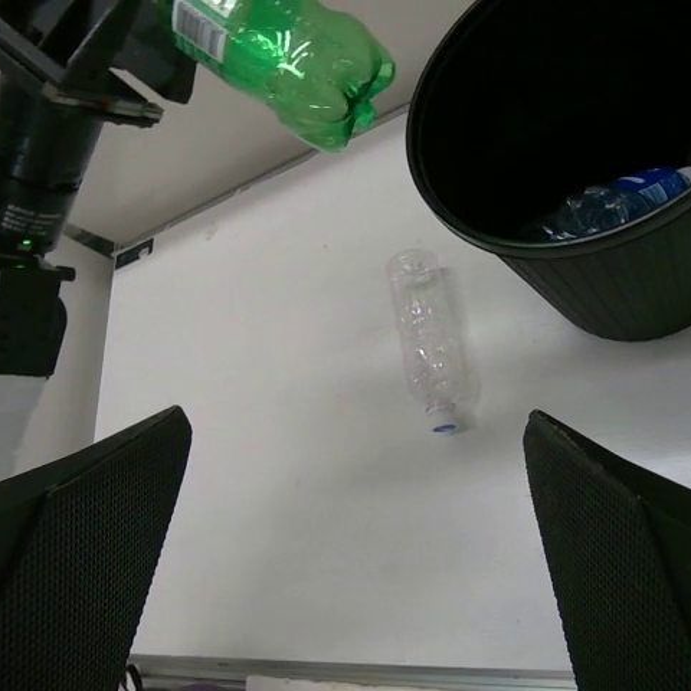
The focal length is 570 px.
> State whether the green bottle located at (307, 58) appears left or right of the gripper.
left
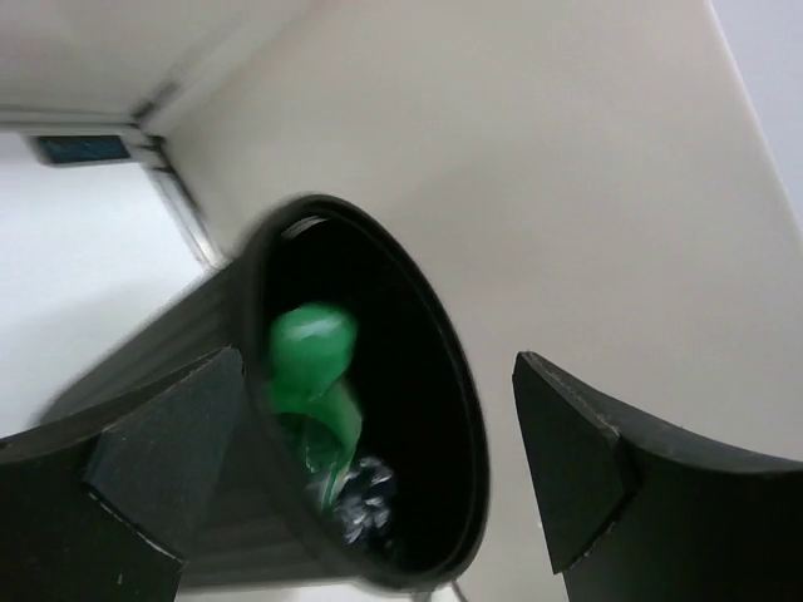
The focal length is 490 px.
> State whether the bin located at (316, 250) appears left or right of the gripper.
left
